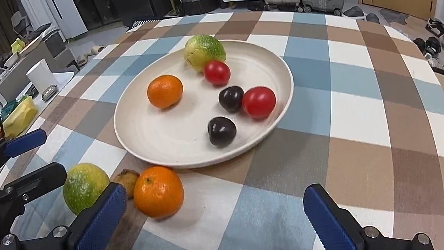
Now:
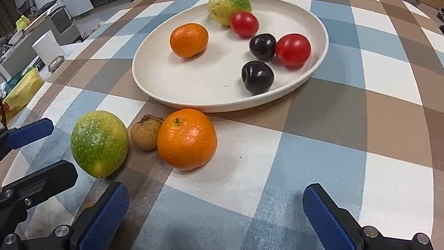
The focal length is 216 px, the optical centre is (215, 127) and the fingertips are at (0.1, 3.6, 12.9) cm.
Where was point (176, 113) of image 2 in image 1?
[148, 171]
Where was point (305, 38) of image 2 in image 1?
[270, 90]
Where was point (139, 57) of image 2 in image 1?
[121, 108]
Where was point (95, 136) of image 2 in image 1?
[82, 188]
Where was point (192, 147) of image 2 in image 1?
[160, 203]
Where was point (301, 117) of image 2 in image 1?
[262, 169]
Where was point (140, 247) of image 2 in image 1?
out of view
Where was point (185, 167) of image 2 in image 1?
[157, 216]
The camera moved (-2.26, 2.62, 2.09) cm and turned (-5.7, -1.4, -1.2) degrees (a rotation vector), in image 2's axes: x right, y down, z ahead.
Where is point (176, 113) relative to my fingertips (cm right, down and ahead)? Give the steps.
In image 1: (148, 171)
Lens distortion: too large to triangulate
Estimated depth ≈ 14.0 cm
Right of the camera = (x - centre x) * depth / focal length = (176 - 215) * 14.0 / 216 = -2.5 cm
Down from the camera = (y - centre y) * depth / focal length = (113 - 127) * 14.0 / 216 = -0.9 cm
Offset = (right, down, depth) - fingertips = (-2.5, -0.9, 14.0) - (0.1, 3.6, 12.9) = (-2.6, -4.5, 1.1) cm
Would the fingertips close on that exact spot? no
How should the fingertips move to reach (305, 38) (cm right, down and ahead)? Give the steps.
In image 1: (270, 90)
Lens distortion: too large to triangulate
Estimated depth ≈ 16.1 cm
Right of the camera ≈ 7.7 cm
Down from the camera ≈ -7.6 cm
Offset = (right, down, depth) - fingertips = (7.7, -7.6, 16.1) - (0.1, 3.6, 12.9) = (7.6, -11.2, 3.2) cm
Would the fingertips close on that exact spot? no
